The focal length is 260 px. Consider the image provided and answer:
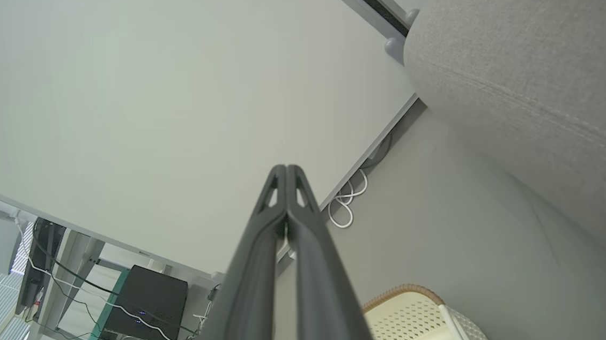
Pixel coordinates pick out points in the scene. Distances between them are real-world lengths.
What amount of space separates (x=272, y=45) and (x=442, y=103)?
43.5 centimetres

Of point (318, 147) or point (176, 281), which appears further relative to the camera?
point (176, 281)

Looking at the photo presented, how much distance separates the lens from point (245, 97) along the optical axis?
67.9 cm

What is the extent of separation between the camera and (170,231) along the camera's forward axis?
853 millimetres

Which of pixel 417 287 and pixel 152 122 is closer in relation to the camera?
pixel 417 287

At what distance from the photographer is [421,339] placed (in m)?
0.504

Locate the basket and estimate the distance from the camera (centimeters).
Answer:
(419, 322), 48.1 centimeters

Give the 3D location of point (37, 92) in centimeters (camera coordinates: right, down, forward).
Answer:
(-65.6, -19.0, 58.1)

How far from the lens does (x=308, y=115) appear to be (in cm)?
73.3

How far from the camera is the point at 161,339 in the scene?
5.339 feet

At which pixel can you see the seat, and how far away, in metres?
[527, 65], 0.207 metres

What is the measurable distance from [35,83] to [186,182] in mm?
440

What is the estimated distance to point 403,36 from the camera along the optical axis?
2.208ft

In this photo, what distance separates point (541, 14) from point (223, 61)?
59.0 cm

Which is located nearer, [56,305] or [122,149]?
[122,149]

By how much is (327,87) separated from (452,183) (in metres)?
0.386

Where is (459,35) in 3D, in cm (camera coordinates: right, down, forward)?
(17.2, -14.8, 28.6)

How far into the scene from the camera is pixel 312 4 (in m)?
0.596

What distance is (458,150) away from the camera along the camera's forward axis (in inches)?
25.57
